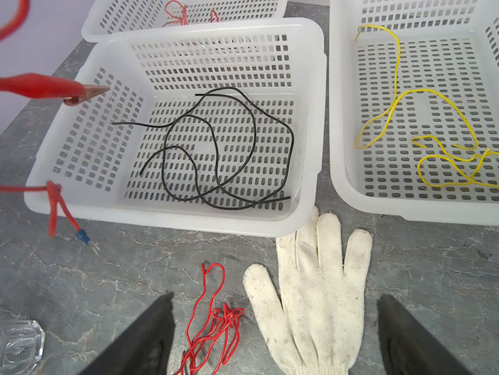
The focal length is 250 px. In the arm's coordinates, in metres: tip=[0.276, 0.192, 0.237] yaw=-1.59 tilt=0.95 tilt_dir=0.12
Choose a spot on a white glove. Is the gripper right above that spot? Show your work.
White glove: at (315, 291)
Spot straight below the gripper: (306, 304)
Gap right in the image ≈ 0.011 m
Gap up in the image ≈ 0.013 m
Image right, in the arm's axes = (cos(yaw), sin(yaw)) = (cos(-1.59), sin(-1.59)) = (-0.019, -1.000)
Image up, in the arm's axes = (-sin(yaw), cos(yaw)) = (1.000, -0.019)
Move = gap right × image right + gap up × image up = 0.011 × (-0.019, -1.000) + 0.013 × (1.000, -0.019) = (0.013, -0.011) m
Target = tip + move = (0.276, 0.192) + (0.013, -0.011) = (0.289, 0.181) m
Length of the move = √(0.013² + (-0.011)²) = 0.017 m
Lined up (within 0.02 m)? 0.017 < 0.02, so yes
